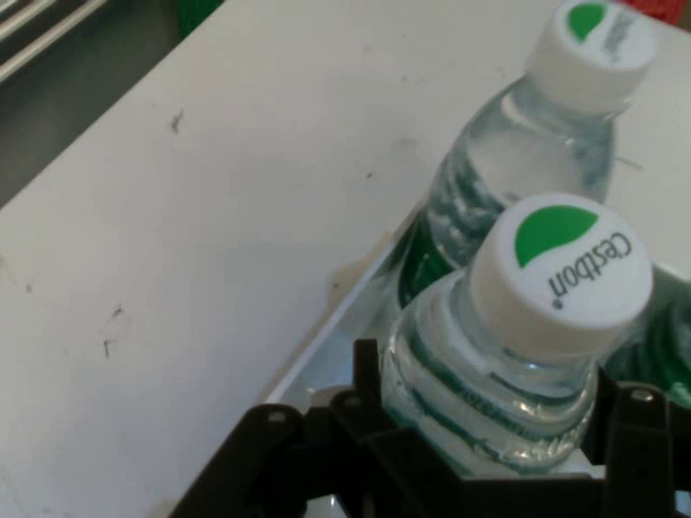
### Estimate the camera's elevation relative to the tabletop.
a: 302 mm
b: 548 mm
a

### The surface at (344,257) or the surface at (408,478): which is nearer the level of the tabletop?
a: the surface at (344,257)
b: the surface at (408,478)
a

